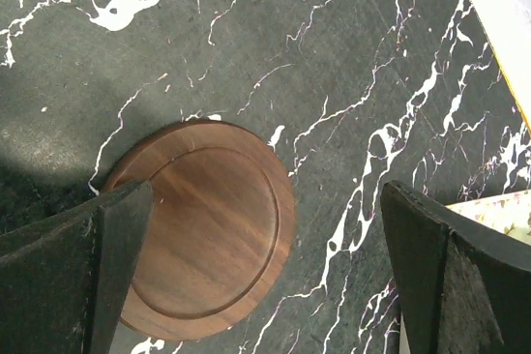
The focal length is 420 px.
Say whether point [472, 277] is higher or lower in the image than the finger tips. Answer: lower
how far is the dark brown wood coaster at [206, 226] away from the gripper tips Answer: 3.5 centimetres
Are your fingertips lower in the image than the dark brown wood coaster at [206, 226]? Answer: no
